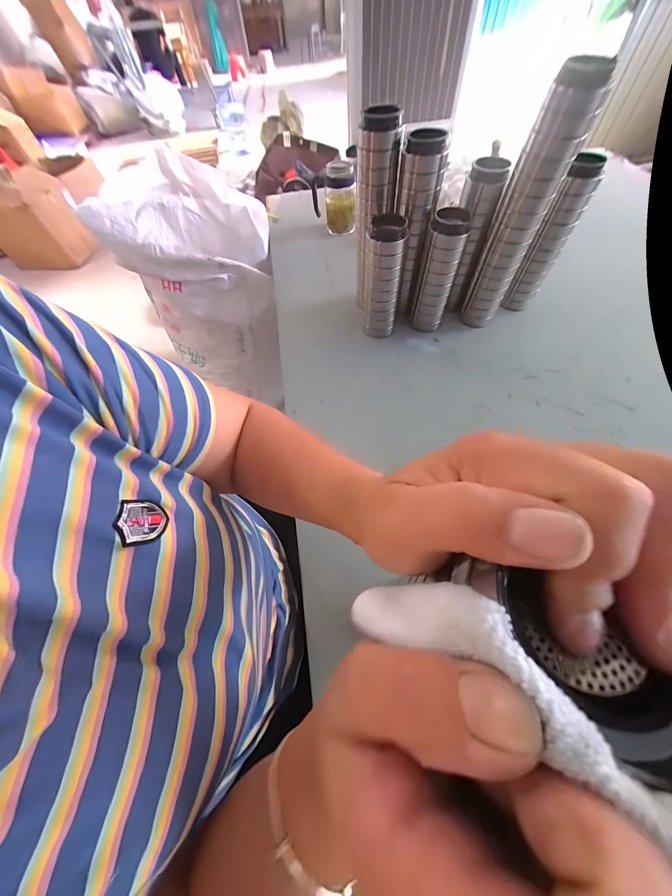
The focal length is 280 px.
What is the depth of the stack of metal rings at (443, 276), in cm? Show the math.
Edges: (456, 206), (418, 331)
Real size ≈ 23.6 cm
Apparent size = √((456 - 418)² + (331 - 206)²) = 131 px
Depth = focal length × real size / apparent size = 280 × 23.6 / 131 = 50.4 cm
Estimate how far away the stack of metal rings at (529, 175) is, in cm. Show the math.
Edges: (596, 55), (463, 321)
Real size ≈ 48.3 cm
Apparent size = √((596 - 463)² + (321 - 55)²) = 297 px
Depth = focal length × real size / apparent size = 280 × 48.3 / 297 = 45.5 cm
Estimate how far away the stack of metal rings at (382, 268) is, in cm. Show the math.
Edges: (390, 213), (371, 337)
Real size ≈ 22.9 cm
Apparent size = √((390 - 371)² + (337 - 213)²) = 125 px
Depth = focal length × real size / apparent size = 280 × 22.9 / 125 = 51.3 cm
